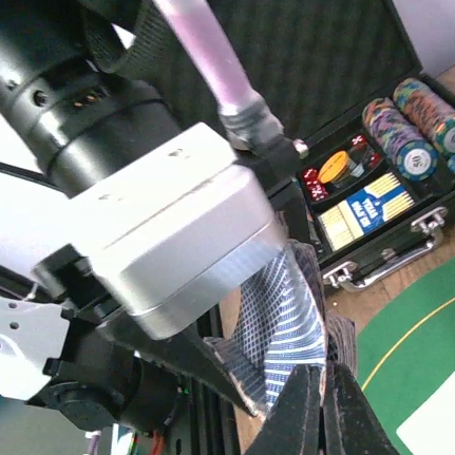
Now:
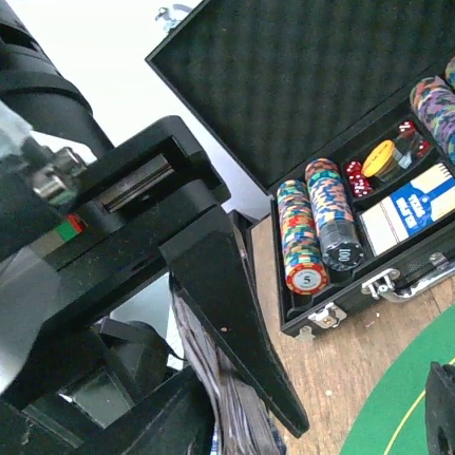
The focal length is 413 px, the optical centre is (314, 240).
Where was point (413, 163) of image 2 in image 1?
[365, 172]
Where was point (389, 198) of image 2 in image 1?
[345, 202]
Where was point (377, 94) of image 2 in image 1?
[333, 110]
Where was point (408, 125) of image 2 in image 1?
[360, 138]
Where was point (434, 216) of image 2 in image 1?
[385, 217]
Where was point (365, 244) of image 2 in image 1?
[324, 241]
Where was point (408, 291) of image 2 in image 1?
[362, 282]
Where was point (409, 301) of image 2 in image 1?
[363, 291]
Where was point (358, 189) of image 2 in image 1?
[315, 193]
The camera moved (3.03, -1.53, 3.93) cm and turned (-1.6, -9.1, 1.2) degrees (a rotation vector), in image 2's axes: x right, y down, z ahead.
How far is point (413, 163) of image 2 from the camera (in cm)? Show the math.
Same point in image 1: (365, 172)
Lens distortion: small
Without the rotation = (365, 172) rotated by (1.6, 9.1, -1.2) degrees = (432, 156)
Shift in x = 432 - 413 = 19 px
Pixels from centre = 432 - 314 = 118 px
Depth = (focal length * move right - pixels from centre * move ahead) / shift = (413 * 3.03 - 118 * 3.93) / 19 = (1251.39 - 463.74) / 19 = 787.65 / 19 = 41.5 cm
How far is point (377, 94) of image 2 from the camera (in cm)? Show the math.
Same point in image 1: (333, 110)
Lens distortion: small
Without the rotation = (333, 110) rotated by (1.6, 9.1, -1.2) degrees = (397, 93)
Shift in x = 397 - 377 = 20 px
Pixels from centre = 397 - 314 = 83 px
Depth = (focal length * move right - pixels from centre * move ahead) / shift = (413 * 3.03 - 83 * 3.93) / 20 = (1251.39 - 326.19) / 20 = 925.2 / 20 = 46.3 cm
